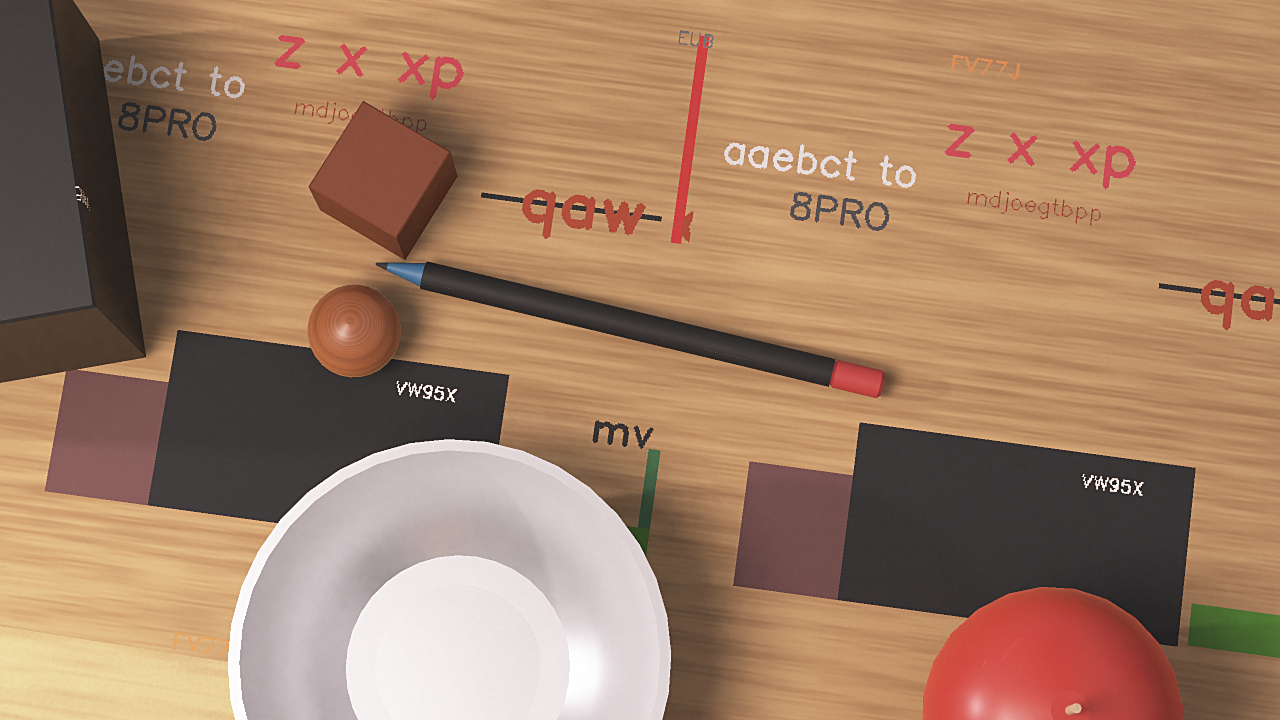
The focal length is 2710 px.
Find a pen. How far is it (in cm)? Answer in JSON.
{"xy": [641, 327], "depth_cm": 76.6}
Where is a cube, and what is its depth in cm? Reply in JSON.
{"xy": [383, 180], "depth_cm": 75.3}
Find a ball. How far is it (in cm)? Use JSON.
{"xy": [354, 330], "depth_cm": 74.8}
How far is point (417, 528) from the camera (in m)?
0.753
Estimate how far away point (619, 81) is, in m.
0.788
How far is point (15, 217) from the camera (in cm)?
70.6
